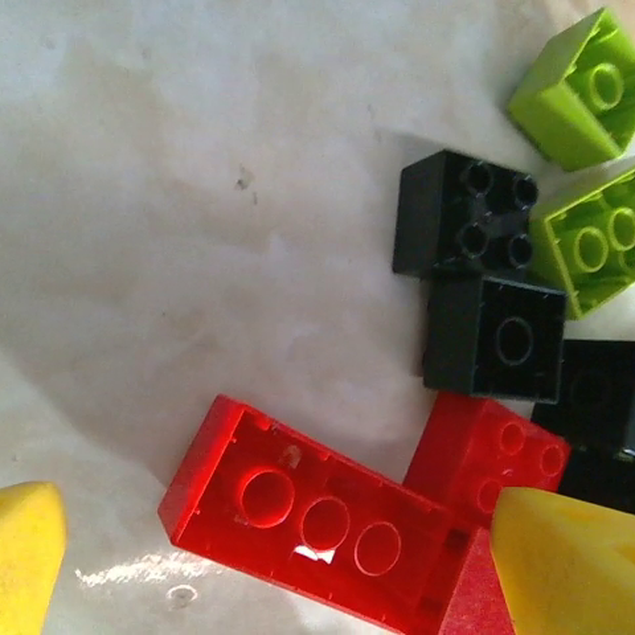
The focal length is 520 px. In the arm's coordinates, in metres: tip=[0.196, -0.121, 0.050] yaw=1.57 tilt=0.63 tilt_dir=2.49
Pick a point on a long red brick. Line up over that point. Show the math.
Long red brick: at (316, 523)
Where the gripper would land: (238, 481)
Error right in the picture ≈ 0.021 m
Error up in the picture ≈ -0.013 m
Picture right, in the arm's axes = (cos(yaw), sin(yaw)) = (cos(1.57), sin(1.57)) = (0.001, 1.000)
Picture up, in the arm's axes = (-sin(yaw), cos(yaw)) = (-1.000, 0.001)
Move = error right × picture right + error up × picture up = 0.021 × (0.001, 1.000) + (-0.013) × (-1.000, 0.001) = (0.013, 0.021) m
New position = tip + move = (0.196, -0.121) + (0.013, 0.021) = (0.209, -0.100) m
Distance to move = √(0.013² + 0.021²) = 0.025 m
Lined up already (within 0.02 m)? 0.025 ≥ 0.02, so no
